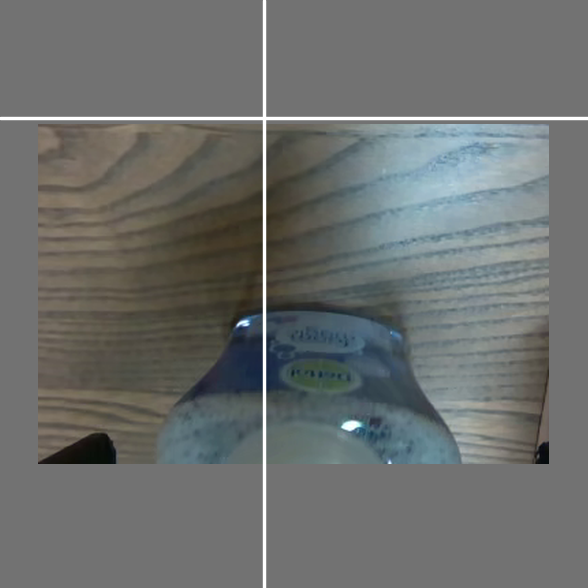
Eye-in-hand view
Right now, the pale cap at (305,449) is 4 millimeters from the gripper tips.
